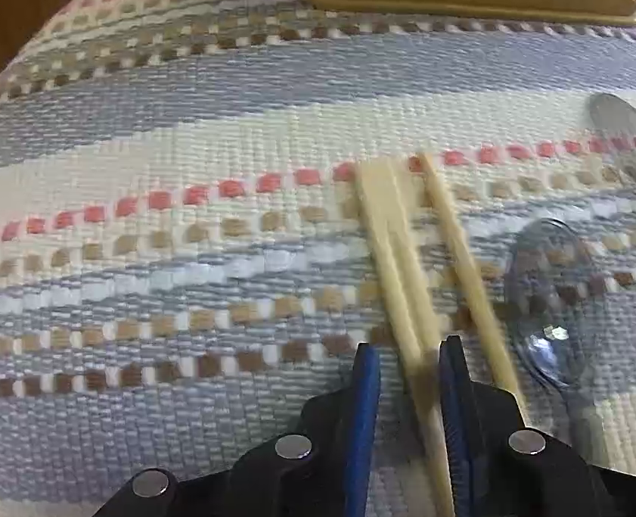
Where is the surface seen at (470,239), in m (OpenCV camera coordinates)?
(0.050, -0.006, 0.146)

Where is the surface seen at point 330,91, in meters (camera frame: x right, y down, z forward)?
(0.003, -0.063, 0.168)

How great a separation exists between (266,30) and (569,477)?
189mm

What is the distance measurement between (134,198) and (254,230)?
0.150 ft

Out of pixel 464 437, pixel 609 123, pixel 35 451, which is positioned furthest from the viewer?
pixel 609 123

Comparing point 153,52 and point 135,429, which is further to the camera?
point 153,52

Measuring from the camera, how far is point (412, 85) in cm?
16.9

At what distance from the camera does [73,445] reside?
0.124 metres

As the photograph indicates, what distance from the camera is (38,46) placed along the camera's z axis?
0.183 meters

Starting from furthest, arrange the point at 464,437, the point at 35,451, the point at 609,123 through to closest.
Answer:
1. the point at 609,123
2. the point at 35,451
3. the point at 464,437

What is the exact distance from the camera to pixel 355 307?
0.454 ft

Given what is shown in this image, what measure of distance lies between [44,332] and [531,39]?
0.760ft

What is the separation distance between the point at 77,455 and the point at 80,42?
0.567 feet

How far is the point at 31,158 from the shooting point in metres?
0.160

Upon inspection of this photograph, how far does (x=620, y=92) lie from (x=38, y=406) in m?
0.266

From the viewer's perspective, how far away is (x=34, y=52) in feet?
0.597

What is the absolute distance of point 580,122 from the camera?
16.4 cm

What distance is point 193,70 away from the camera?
0.173m

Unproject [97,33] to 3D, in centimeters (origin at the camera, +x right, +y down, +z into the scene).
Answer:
(-10.9, -10.2, 18.4)

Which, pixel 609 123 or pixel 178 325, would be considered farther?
pixel 609 123

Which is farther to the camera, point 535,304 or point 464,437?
point 535,304

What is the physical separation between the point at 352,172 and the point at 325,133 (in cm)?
1.9

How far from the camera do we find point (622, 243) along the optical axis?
14.4 centimetres
